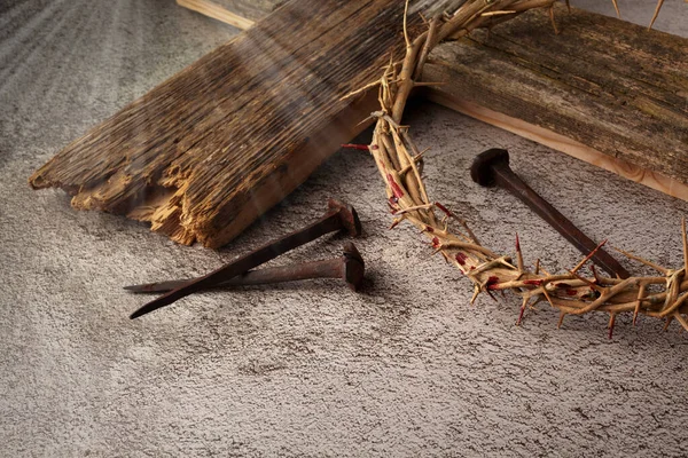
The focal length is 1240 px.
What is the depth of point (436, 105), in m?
0.990
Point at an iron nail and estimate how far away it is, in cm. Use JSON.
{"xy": [282, 274], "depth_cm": 80.8}
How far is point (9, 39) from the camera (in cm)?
107.8
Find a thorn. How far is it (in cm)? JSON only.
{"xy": [642, 261], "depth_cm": 66.4}
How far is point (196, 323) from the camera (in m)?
0.813
